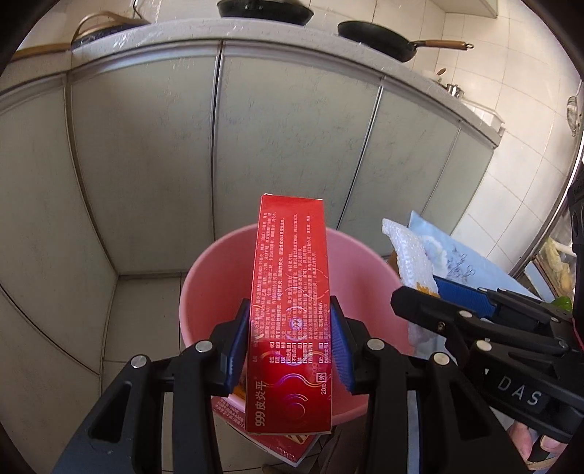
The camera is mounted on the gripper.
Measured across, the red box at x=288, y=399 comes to 38 millimetres.
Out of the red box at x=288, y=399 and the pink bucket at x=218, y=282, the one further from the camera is the pink bucket.
